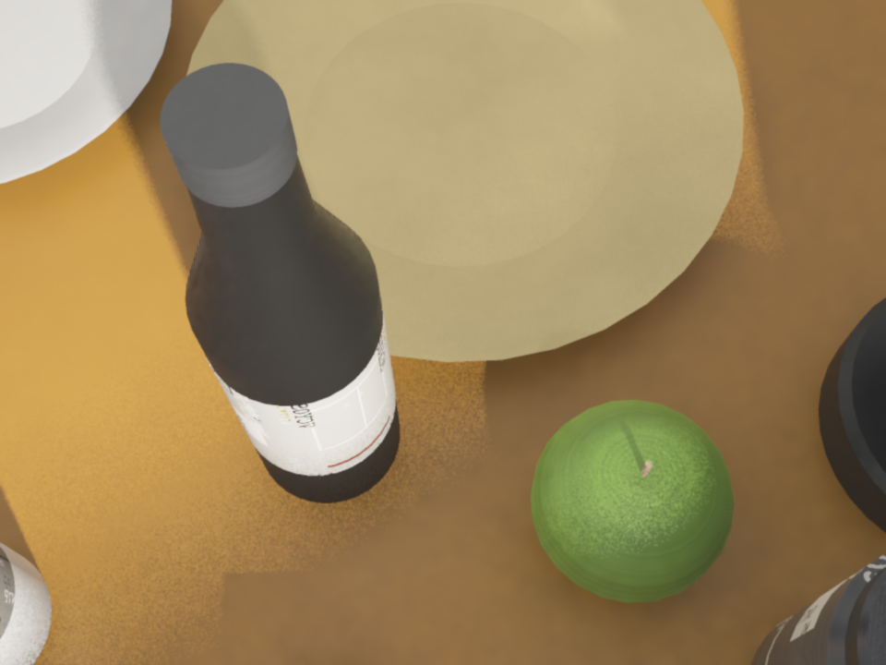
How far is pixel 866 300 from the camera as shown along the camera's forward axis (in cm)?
49.7

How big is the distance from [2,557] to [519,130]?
0.291 m

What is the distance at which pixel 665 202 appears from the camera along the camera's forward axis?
1.646ft

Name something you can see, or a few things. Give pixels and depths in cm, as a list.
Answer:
- plate (504,152): 52.6 cm

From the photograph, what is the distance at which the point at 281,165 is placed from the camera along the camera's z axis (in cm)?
27.0

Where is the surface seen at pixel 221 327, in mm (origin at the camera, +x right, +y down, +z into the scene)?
(-64, -1, 327)

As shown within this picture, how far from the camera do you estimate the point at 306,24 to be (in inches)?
21.67

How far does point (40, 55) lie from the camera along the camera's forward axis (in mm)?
553

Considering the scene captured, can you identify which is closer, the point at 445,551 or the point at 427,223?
the point at 445,551

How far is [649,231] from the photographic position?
49.6 cm

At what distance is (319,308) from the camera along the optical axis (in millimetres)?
323

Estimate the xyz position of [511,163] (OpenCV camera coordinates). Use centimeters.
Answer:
(3.2, -7.8, 52.3)

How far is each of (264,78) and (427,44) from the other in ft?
0.974

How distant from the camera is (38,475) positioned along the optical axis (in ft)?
1.542

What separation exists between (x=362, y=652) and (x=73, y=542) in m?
0.127

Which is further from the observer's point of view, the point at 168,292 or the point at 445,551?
the point at 168,292

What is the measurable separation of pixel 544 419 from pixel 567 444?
6.5 cm
